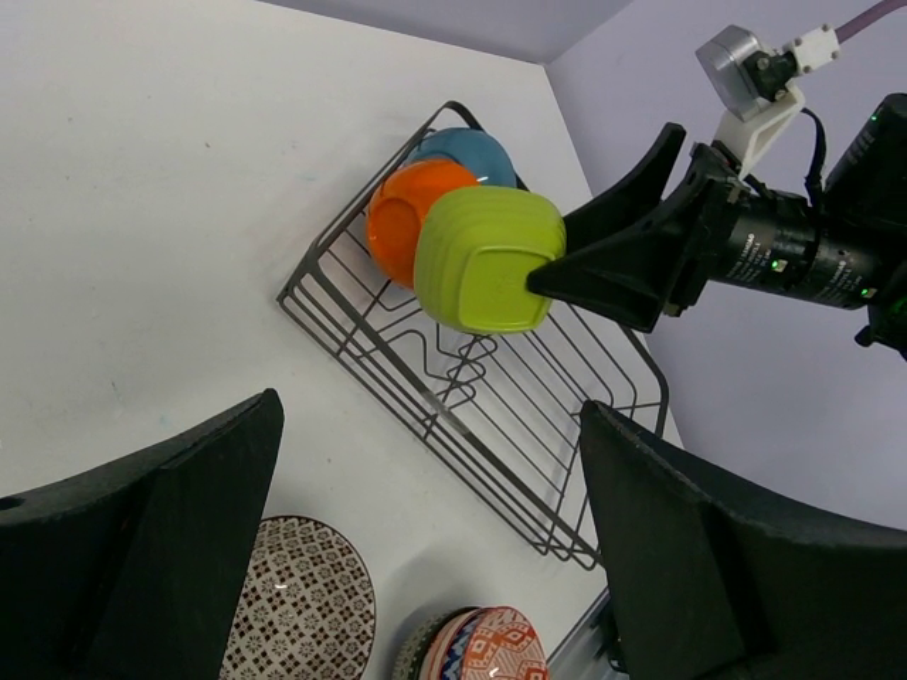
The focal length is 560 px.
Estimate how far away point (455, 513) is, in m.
0.52
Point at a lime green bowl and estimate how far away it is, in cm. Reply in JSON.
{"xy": [486, 237], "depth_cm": 33.0}
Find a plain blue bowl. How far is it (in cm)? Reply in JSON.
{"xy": [474, 149], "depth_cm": 47.0}
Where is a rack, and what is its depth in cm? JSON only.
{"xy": [492, 403], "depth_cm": 59.0}
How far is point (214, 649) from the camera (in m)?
0.11
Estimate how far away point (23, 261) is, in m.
0.34
